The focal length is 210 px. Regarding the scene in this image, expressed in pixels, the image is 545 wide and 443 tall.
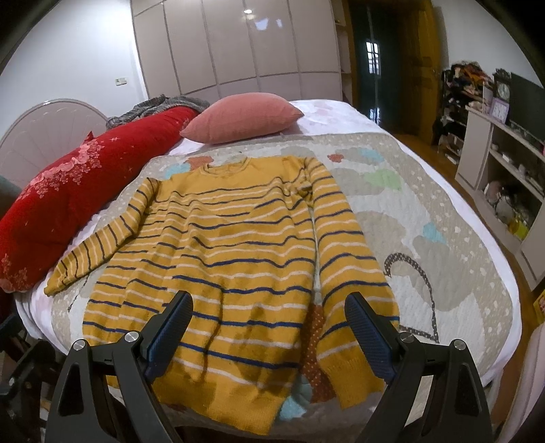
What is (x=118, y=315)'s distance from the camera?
0.215 metres

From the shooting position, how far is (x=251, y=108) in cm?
59.1

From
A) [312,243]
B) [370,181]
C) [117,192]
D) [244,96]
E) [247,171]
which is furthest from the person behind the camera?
[244,96]

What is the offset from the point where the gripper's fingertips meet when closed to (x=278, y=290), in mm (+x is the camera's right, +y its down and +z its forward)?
(9, 24, 94)

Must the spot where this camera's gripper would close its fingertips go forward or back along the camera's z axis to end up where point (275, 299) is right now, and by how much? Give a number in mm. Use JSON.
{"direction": "forward", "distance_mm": 84}

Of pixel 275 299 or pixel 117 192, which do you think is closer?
pixel 275 299

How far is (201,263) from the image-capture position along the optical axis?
0.864 feet

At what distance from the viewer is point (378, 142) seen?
1.711 ft

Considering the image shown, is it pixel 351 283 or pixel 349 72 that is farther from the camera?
pixel 349 72

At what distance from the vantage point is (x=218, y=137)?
64.3 cm

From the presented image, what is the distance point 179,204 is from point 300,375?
1.198 feet

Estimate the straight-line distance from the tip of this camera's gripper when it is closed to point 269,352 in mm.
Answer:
78

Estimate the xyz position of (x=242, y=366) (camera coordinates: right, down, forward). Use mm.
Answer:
(-24, 121, 165)

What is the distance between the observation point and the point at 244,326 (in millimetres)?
199

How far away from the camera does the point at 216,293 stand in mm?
231

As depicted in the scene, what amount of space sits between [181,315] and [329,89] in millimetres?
2319

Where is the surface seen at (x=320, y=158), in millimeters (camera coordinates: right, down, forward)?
(125, -187, 480)

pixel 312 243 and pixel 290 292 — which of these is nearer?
pixel 290 292

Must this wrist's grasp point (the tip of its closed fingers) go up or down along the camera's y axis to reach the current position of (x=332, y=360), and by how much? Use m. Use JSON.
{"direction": "down", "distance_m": 0.069}

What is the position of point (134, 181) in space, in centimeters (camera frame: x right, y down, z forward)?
(-44.5, -17.8, 57.4)

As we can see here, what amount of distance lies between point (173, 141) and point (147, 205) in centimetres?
56.0

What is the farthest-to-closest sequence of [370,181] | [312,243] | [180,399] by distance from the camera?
[370,181]
[312,243]
[180,399]

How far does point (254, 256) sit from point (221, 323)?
0.094 m

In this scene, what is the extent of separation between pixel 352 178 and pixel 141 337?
16.98 inches

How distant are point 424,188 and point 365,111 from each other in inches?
116.84

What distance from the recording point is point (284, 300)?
0.207 metres

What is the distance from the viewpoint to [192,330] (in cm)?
20.1
